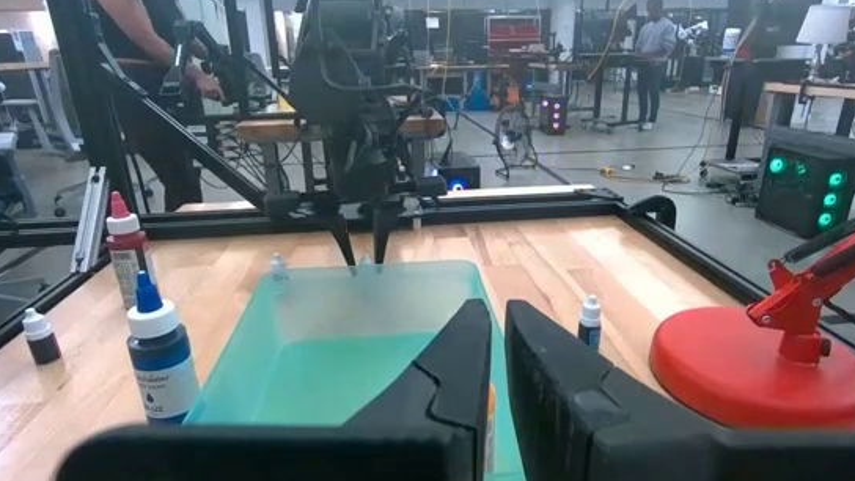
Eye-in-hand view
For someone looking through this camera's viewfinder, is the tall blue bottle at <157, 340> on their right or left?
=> Left
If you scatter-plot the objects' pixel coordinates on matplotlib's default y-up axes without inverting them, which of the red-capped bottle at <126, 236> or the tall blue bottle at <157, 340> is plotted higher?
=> The tall blue bottle
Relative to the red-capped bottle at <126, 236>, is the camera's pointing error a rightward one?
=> Yes
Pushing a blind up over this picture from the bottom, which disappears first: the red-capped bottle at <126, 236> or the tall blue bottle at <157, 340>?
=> The tall blue bottle
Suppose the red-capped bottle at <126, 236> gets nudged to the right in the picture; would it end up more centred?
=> Yes
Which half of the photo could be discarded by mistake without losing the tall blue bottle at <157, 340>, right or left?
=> Right
